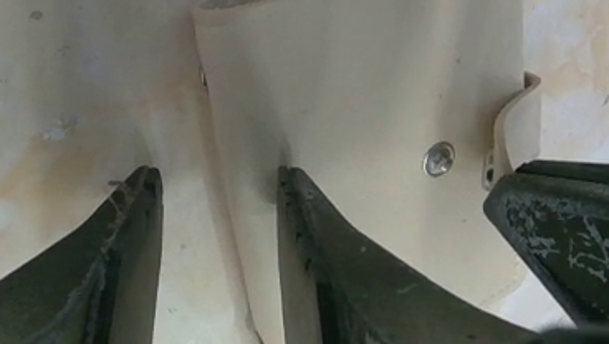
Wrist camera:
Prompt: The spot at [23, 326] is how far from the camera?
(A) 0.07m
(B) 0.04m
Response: (A)

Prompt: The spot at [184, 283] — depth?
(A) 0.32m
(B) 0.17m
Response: (B)

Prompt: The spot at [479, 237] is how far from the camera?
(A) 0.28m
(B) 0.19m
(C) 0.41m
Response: (B)

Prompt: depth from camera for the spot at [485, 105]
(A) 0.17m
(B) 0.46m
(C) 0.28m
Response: (A)

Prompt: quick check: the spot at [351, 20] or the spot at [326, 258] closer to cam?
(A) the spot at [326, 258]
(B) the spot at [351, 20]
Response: (A)

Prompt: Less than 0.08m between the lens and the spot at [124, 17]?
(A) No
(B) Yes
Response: (A)

